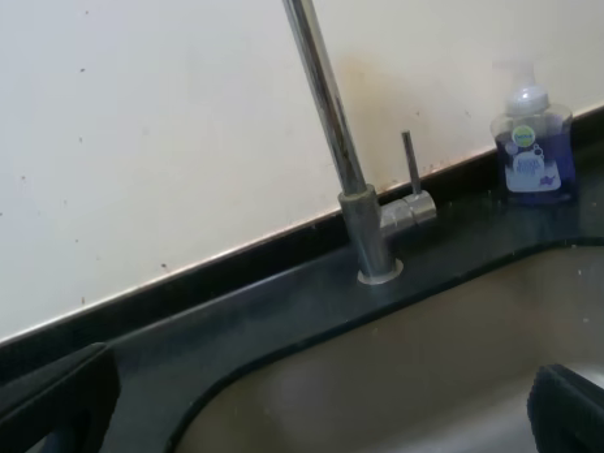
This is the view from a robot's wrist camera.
Operator: From where this photo was taken, how far away is the spot at pixel (385,194)? I need it in mm.
Robot: Approx. 519 millimetres
Operator: Which lies at the greater depth: the spot at pixel (448,220) or the spot at pixel (202,440)?
Robot: The spot at pixel (448,220)
Operator: How far does the camera sit from the spot at pixel (271,341)? I need it in mm.
Robot: Approx. 416 millimetres
Operator: What's the distance from my viewpoint to the spot at pixel (258,13)? I need it in mm.
Robot: Approx. 443 millimetres
Operator: Depth order question: does the spot at pixel (266,107) come after the spot at pixel (195,405) going away from the camera? Return a boolean.
Robot: True
